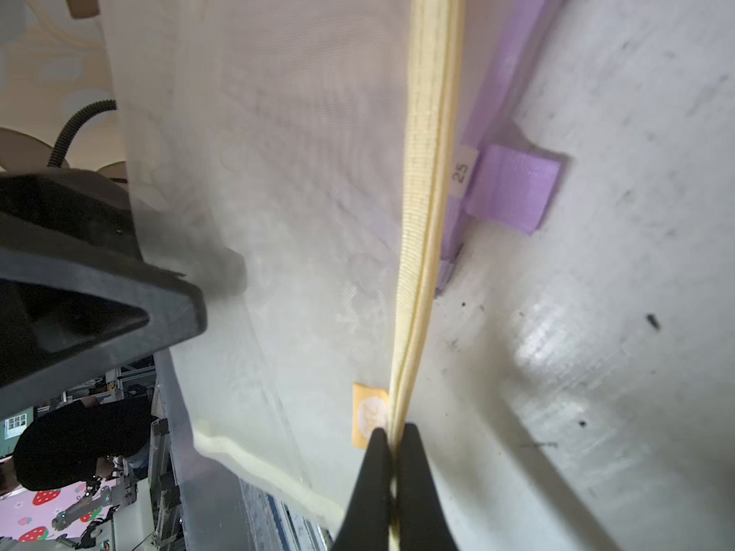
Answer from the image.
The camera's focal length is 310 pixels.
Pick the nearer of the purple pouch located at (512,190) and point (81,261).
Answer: the purple pouch located at (512,190)
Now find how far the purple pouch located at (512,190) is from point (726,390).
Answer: 2.4 in
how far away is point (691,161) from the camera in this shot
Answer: 2.3 in
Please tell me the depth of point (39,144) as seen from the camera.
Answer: 20.8 in
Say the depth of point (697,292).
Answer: 2.3 in
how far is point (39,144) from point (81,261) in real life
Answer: 24.7 in
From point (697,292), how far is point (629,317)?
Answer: 0.5 in
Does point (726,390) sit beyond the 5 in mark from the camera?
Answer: no
